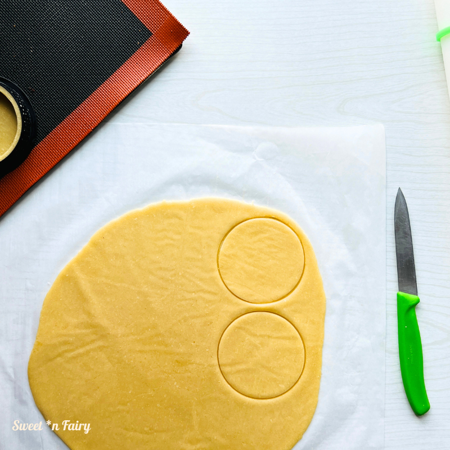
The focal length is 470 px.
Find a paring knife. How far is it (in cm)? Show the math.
Location: (409, 311)
Edges: (399, 188), (417, 414)
Size in pixels = sqrt((417 - 399)^2 + (414 - 188)^2) = 227 px
Real size ≈ 20.6 cm
Distance from the camera = focal length * real size / size in pixels = 470 * 20.6 / 227 = 42.7 cm
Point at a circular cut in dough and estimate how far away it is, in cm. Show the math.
Location: (261, 355)
Edges: (238, 318), (284, 392)
Size in pixels = sqrt((284 - 238)^2 + (392 - 318)^2) = 87 px
Real size ≈ 7.7 cm
Distance from the camera = focal length * real size / size in pixels = 470 * 7.7 / 87 = 41.6 cm
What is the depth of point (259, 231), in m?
0.430
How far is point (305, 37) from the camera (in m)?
0.450
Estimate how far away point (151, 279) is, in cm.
42.4
